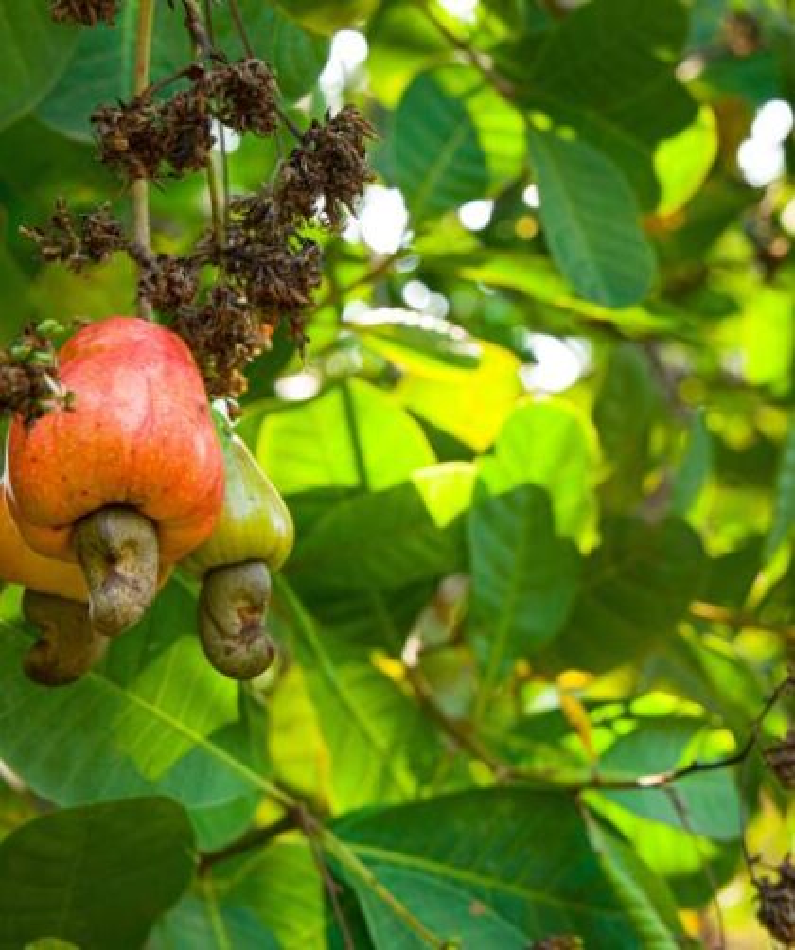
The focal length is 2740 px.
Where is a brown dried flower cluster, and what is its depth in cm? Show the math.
Position in the image: (156, 135)
Opposite edges: (99, 142), (211, 127)
Span in pixels = √((211 - 99)² + (142 - 127)²) = 113 px
Actual span ≈ 3.7 cm
Distance from the camera = focal length × actual span / span in pixels = 2740 × 3.7 / 113 = 89.7 cm
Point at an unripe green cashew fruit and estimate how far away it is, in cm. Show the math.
Position in the image: (241, 564)
Opposite edges: (233, 678), (245, 443)
Span in pixels = √((245 - 233)² + (678 - 443)²) = 235 px
Actual span ≈ 7.8 cm
Distance from the camera = focal length × actual span / span in pixels = 2740 × 7.8 / 235 = 90.9 cm
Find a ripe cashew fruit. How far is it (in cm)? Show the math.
Position in the image: (118, 464)
Opposite edges: (103, 631), (133, 320)
Span in pixels = √((133 - 103)² + (631 - 320)²) = 312 px
Actual span ≈ 9.7 cm
Distance from the camera = focal length × actual span / span in pixels = 2740 × 9.7 / 312 = 85.2 cm
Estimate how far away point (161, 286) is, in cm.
90.3
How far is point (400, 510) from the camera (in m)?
1.190
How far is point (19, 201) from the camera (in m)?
1.264
